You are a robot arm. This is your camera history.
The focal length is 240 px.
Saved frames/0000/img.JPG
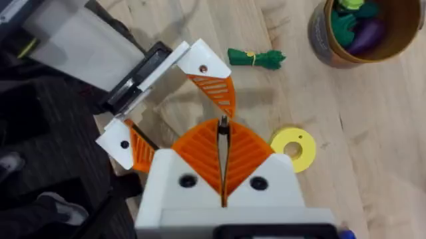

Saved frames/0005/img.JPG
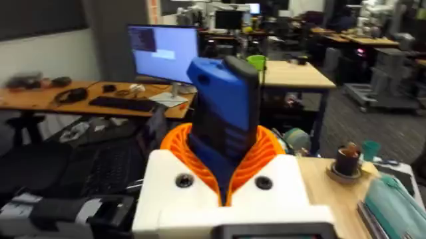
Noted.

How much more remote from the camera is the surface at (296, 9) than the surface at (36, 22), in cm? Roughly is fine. 433
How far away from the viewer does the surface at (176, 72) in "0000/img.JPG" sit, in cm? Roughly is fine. 46
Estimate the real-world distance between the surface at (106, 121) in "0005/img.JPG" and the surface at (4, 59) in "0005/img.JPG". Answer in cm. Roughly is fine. 132
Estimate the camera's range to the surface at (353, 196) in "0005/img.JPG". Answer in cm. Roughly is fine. 80
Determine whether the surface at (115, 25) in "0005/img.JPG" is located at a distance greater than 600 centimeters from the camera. nope
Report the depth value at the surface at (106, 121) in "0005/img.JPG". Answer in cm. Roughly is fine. 323
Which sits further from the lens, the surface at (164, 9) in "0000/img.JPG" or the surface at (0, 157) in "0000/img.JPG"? surface at (0, 157) in "0000/img.JPG"
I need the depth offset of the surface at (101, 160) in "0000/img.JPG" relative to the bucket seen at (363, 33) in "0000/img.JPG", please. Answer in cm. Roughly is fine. 93
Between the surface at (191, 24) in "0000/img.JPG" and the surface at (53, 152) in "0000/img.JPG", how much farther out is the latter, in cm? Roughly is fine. 88
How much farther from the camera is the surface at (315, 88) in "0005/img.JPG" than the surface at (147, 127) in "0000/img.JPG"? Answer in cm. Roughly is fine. 194
